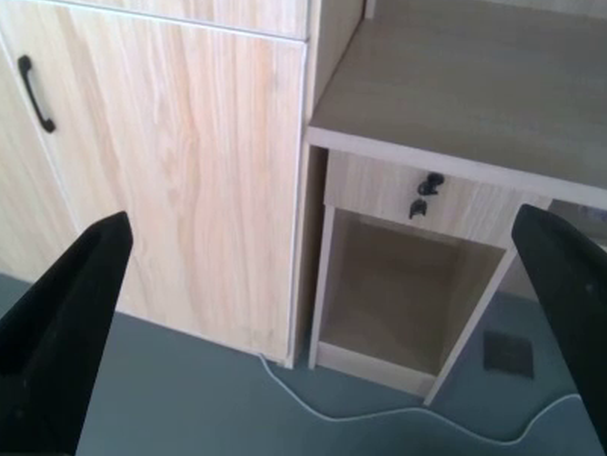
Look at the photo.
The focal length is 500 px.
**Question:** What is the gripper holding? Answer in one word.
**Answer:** Nothing

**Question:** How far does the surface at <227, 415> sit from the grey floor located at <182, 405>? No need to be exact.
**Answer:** I get 95 mm.

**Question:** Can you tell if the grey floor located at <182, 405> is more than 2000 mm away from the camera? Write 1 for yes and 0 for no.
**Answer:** 0

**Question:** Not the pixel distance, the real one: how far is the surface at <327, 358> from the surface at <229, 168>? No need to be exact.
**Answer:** approx 514 mm

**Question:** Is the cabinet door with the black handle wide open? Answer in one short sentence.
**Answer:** No, the cabinet door with the black handle is closed.

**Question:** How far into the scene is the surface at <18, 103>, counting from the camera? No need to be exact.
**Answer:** It's 693 mm away.

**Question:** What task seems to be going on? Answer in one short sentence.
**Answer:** The gripper may be approaching the desk drawer to open it, but the exact task isn't clear.

